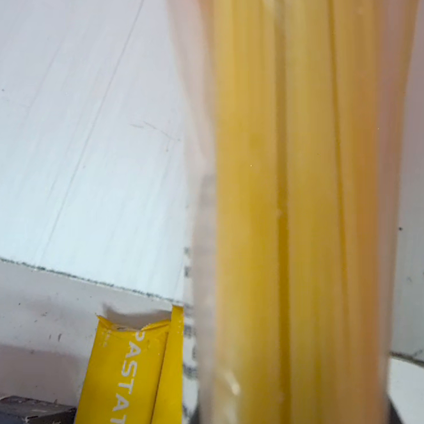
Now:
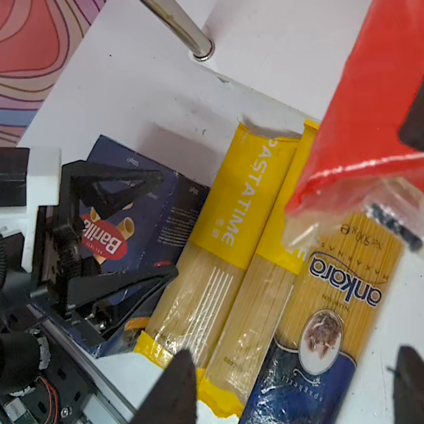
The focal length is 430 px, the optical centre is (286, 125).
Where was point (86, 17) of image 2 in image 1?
out of view
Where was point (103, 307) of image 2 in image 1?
out of view
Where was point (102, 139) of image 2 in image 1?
out of view
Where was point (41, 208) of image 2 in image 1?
out of view
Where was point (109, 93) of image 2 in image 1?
out of view
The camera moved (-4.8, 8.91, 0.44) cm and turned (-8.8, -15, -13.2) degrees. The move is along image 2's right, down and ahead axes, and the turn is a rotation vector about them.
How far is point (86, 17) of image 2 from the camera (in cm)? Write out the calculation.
In image 1: out of view, so can't triangulate
Estimated depth ≈ 78.4 cm
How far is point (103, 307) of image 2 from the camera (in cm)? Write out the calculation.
In image 1: out of view, so can't triangulate
Estimated depth ≈ 34.2 cm
